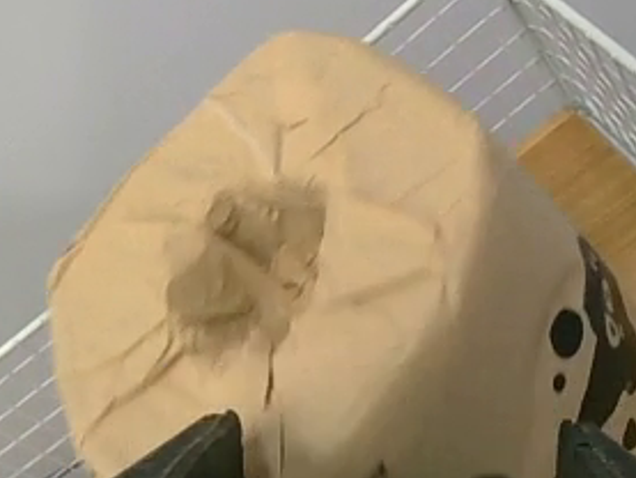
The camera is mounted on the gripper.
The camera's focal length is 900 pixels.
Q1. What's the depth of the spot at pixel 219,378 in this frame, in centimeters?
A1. 14.3

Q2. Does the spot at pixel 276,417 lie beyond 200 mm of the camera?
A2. No

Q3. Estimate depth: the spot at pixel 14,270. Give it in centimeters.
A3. 60.5

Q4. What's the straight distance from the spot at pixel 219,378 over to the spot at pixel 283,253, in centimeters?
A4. 2.4

